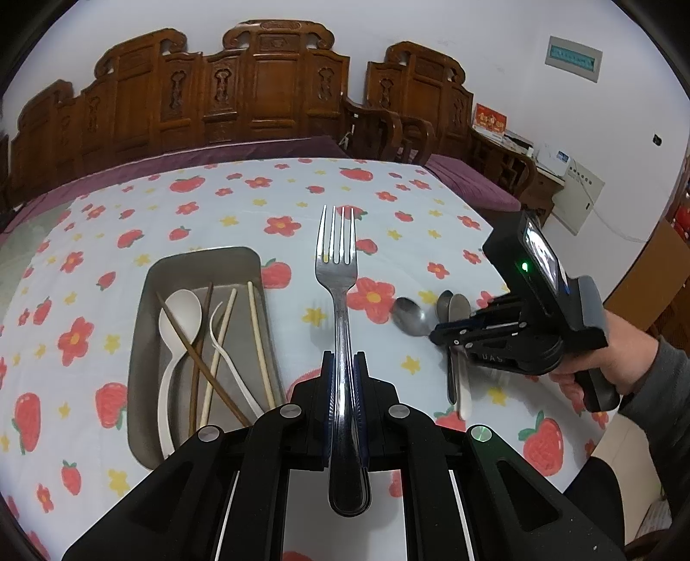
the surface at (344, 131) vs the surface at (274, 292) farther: surface at (344, 131)
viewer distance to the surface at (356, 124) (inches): 37
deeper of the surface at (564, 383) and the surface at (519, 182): surface at (519, 182)
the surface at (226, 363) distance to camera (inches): 9
